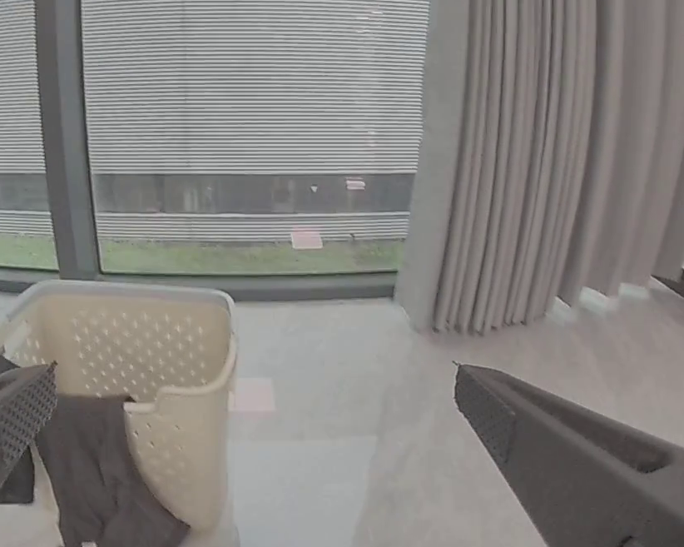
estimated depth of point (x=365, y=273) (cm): 149
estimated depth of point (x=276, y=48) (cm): 107
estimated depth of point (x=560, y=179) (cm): 114
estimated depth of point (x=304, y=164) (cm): 126
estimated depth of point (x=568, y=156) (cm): 112
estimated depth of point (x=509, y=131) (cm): 104
